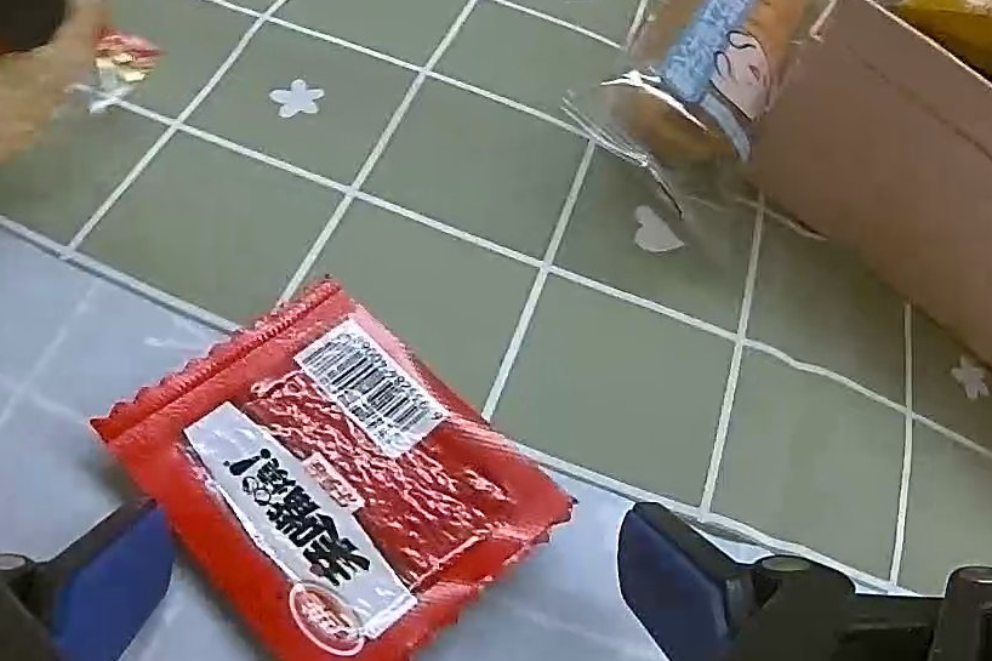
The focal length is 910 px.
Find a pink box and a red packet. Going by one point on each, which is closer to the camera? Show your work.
Pink box: pixel (878, 93), depth ~ 19.9 cm
Red packet: pixel (338, 493), depth ~ 16.3 cm
Depths: 16.3 < 19.9
Closer to the camera: red packet
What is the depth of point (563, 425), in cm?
18.9
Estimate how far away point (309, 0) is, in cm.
26.4
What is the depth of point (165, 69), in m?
0.240
